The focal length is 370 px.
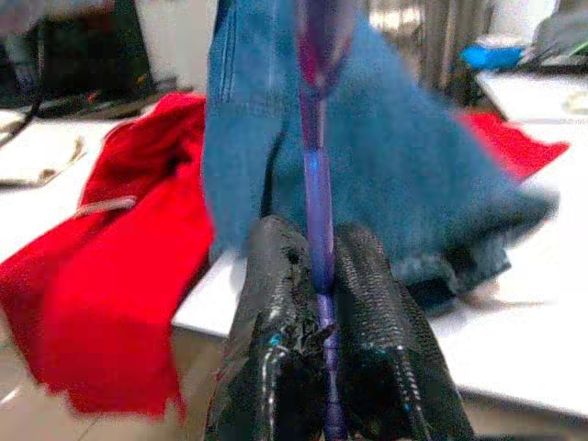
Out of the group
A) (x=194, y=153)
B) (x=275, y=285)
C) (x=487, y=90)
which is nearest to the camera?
(x=275, y=285)

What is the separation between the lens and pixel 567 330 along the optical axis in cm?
27.0

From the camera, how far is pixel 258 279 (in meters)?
0.068

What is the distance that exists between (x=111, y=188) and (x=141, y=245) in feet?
0.324

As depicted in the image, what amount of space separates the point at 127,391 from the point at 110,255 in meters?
0.121

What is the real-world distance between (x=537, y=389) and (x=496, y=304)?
0.248 ft

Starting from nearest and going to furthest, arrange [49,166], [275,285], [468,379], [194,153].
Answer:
[275,285] → [468,379] → [194,153] → [49,166]

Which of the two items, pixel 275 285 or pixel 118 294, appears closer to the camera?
pixel 275 285

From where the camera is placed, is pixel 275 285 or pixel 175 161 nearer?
pixel 275 285

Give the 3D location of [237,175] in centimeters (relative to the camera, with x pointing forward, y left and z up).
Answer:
(27.1, 4.1, 3.0)

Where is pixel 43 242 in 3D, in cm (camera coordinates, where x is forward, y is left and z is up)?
(37.6, 25.4, -2.7)

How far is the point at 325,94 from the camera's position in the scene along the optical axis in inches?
2.49

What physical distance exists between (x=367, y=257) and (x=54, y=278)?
1.139 feet

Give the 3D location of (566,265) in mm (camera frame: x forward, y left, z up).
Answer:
(333, -246, -45)

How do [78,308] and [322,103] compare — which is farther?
[78,308]

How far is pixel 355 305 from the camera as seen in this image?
0.064 m

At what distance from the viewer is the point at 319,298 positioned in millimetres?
73

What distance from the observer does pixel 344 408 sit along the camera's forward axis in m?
0.065

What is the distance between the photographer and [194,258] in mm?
354

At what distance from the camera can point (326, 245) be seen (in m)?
0.075

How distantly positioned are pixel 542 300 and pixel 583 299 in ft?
0.106

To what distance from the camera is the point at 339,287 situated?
71 mm

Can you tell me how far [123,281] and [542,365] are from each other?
326 mm
